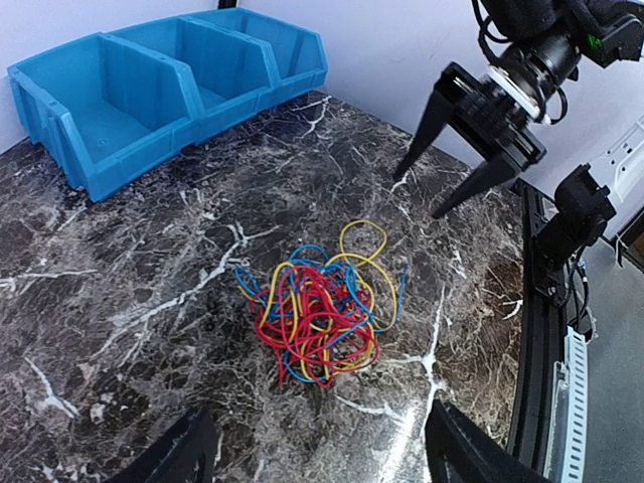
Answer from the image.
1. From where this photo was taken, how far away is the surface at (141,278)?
From the viewpoint of this photo, the surface at (141,278) is 0.288 m away.
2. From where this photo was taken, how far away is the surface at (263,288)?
From the viewpoint of this photo, the surface at (263,288) is 0.315 m away.
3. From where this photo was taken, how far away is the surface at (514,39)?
From the viewpoint of this photo, the surface at (514,39) is 0.205 m away.
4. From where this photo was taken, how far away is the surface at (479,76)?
From the viewpoint of this photo, the surface at (479,76) is 0.533 m away.
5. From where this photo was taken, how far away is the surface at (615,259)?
From the viewpoint of this photo, the surface at (615,259) is 0.533 m away.
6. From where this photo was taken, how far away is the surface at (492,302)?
From the viewpoint of this photo, the surface at (492,302) is 0.374 m away.
